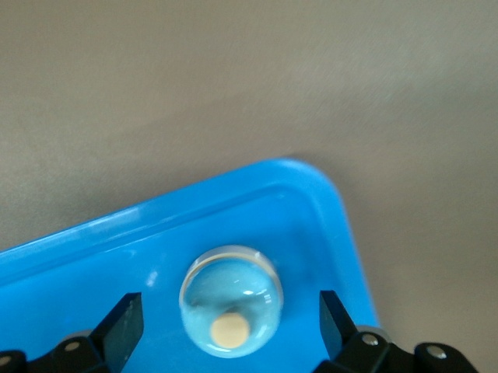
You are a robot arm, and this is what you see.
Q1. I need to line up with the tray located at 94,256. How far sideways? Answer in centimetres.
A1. 9 centimetres left

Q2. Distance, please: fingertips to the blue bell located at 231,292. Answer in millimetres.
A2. about 3 millimetres

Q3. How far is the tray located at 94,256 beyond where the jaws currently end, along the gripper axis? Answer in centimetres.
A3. about 3 centimetres

